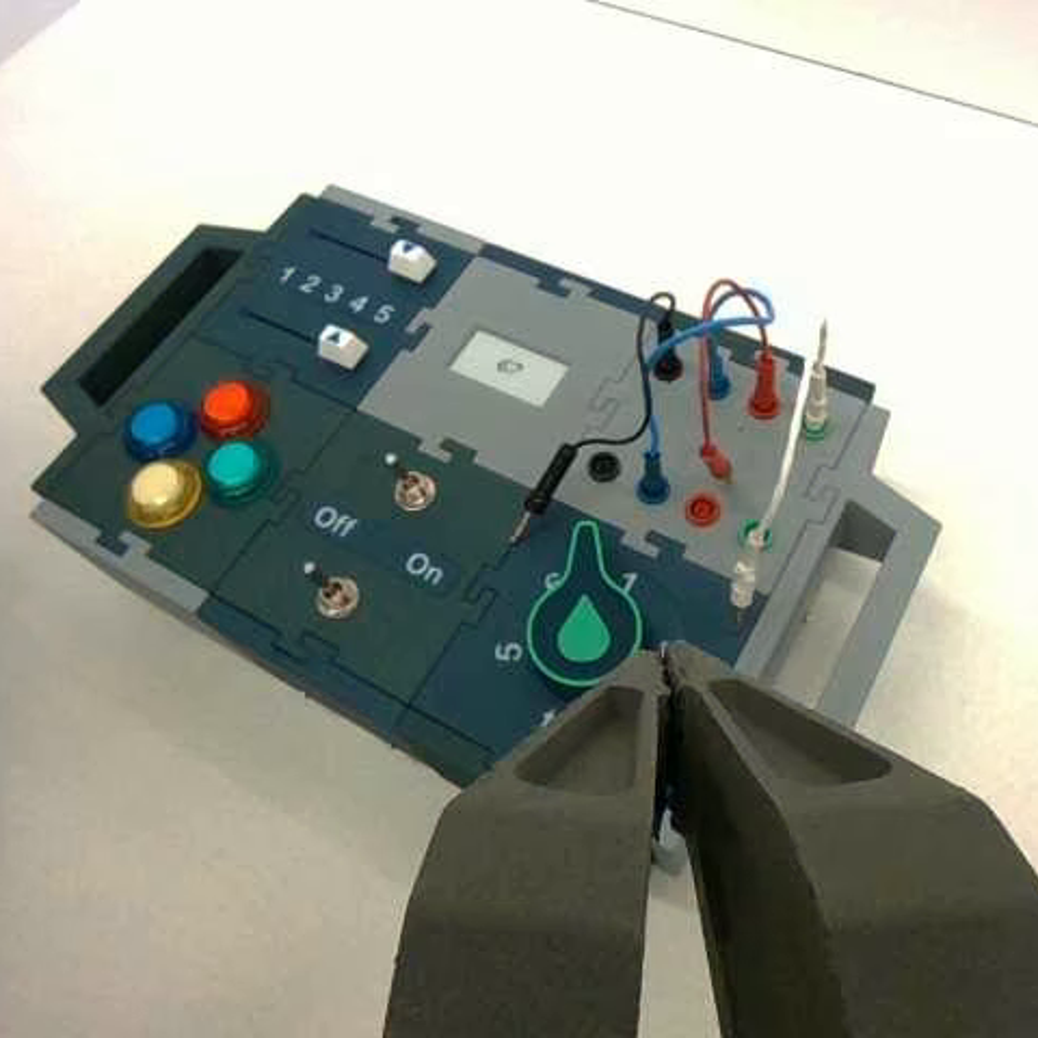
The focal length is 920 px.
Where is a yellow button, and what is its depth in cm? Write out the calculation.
Pixel: (167, 485)
Edge pixels: (128, 495), (200, 495)
Apparent size = 200 - 128 = 72 px
Actual size ≈ 2.9 cm
Distance = focal length × actual size / apparent size = 920 × 2.9 / 72 = 37.1 cm
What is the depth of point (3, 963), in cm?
39.3
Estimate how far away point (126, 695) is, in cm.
44.2
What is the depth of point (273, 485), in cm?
39.2
